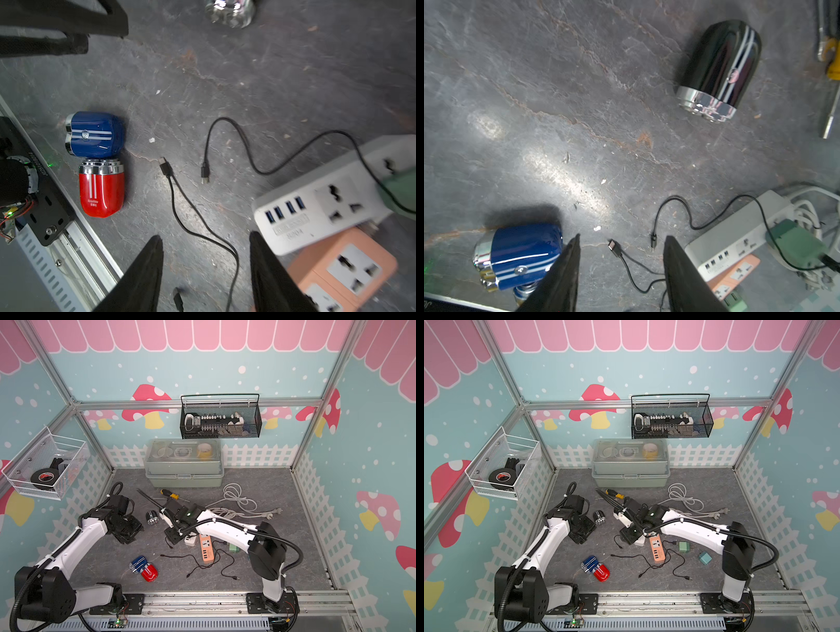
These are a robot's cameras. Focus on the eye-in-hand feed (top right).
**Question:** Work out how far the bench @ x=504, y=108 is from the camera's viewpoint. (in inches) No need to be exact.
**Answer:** About 5 in from the camera.

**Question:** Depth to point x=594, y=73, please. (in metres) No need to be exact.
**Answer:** Roughly 0.14 m.

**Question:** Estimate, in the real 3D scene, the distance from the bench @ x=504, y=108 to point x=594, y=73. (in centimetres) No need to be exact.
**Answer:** 7 cm

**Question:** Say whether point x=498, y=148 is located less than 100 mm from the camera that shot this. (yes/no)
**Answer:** no

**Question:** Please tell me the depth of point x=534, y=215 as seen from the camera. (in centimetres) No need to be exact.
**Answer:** Around 17 cm.

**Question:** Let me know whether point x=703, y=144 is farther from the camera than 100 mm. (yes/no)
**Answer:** yes

